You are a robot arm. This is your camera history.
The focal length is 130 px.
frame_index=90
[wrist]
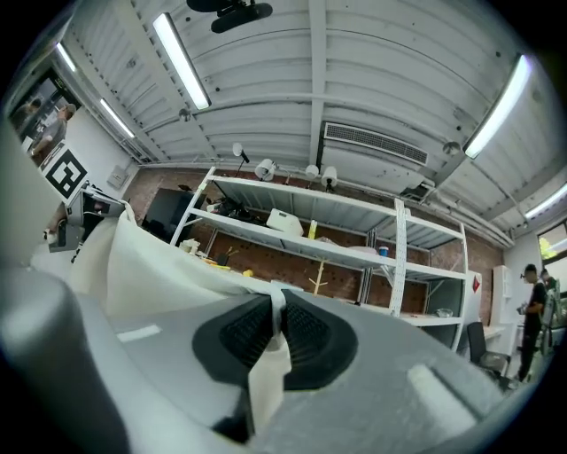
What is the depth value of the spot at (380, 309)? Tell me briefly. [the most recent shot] 71 cm or so.
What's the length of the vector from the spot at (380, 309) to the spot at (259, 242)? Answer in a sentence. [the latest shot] I get 136 cm.
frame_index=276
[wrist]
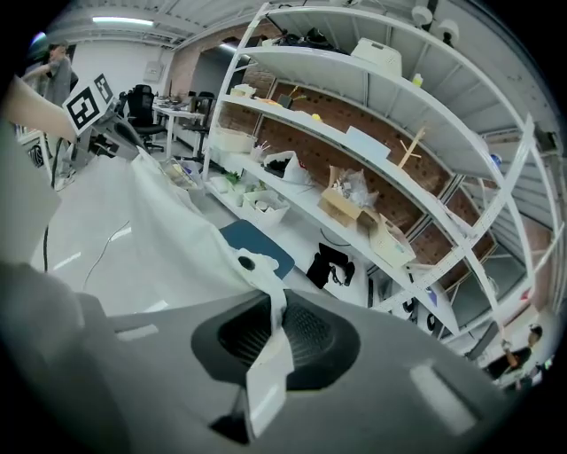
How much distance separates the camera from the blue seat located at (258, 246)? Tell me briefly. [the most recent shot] 64 cm from the camera.
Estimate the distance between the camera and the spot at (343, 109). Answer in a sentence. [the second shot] It's 92 cm away.
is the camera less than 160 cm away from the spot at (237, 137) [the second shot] yep
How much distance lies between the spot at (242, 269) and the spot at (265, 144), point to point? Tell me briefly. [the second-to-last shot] Looks like 186 cm.
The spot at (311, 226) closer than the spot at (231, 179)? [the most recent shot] nope
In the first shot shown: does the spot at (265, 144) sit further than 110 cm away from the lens yep
